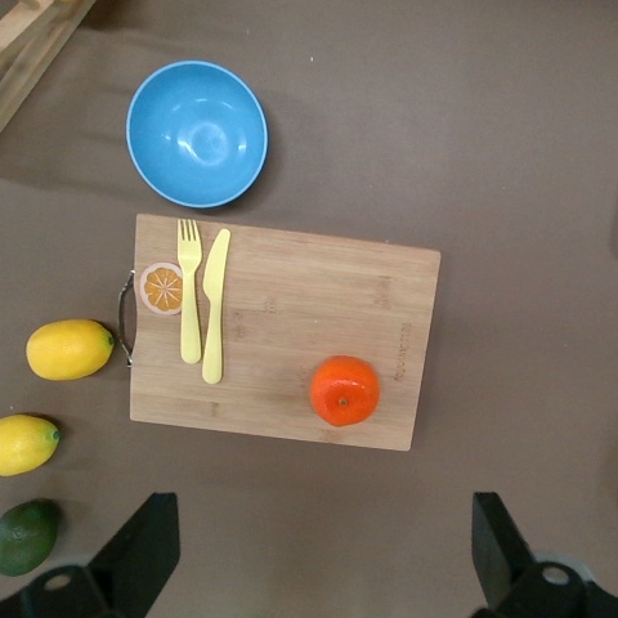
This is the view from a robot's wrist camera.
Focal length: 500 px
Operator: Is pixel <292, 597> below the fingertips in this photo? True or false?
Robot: true
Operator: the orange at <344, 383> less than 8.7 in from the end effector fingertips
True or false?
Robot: false
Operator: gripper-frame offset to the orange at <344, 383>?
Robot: 0.2 in left; 1.5 in down; 13.7 in forward
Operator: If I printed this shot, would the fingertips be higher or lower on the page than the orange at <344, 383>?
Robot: lower
